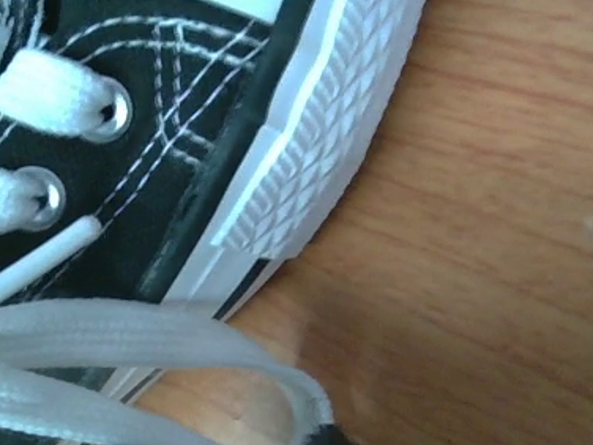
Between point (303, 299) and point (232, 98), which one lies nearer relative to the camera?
point (232, 98)

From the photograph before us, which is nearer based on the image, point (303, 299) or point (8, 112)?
point (8, 112)

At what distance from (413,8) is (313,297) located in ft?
0.17

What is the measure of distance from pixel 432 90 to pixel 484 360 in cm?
4.5

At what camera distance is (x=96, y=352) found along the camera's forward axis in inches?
3.30

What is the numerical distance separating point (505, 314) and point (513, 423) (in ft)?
0.05

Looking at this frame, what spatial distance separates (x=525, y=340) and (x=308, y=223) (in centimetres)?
3.8

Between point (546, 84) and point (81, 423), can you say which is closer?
point (81, 423)

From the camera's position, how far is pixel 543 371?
94 millimetres

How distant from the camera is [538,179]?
9.9cm

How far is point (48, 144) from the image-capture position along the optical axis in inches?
3.48

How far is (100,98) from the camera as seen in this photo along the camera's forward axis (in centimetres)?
8.8

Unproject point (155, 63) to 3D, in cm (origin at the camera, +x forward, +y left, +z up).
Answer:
(8.7, 2.0, 2.3)

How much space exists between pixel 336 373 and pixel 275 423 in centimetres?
1.6

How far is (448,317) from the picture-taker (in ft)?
0.33

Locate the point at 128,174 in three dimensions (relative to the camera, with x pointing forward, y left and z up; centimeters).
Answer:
(9.2, 2.6, 0.7)

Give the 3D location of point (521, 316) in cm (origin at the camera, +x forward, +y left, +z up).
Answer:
(9.7, -3.3, -1.4)

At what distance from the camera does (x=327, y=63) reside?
0.296 feet

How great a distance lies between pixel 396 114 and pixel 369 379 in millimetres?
46

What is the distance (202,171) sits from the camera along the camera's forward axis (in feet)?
0.29

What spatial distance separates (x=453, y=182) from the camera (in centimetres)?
10.5
